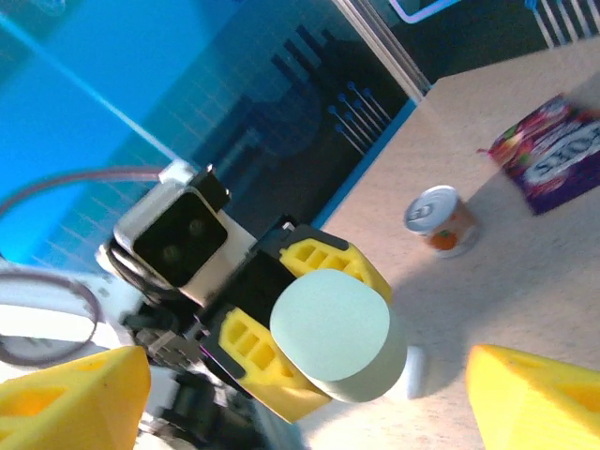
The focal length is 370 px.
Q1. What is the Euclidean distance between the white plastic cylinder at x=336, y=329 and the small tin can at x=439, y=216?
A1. 0.354 m

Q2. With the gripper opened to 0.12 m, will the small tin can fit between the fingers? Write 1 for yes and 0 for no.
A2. 1

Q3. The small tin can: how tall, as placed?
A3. 0.062 m

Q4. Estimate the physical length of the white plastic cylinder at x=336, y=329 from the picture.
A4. 0.058 m

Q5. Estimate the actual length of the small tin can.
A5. 0.091 m

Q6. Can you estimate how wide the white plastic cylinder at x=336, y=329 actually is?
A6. 0.039 m

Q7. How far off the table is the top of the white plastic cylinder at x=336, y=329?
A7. 0.269 m

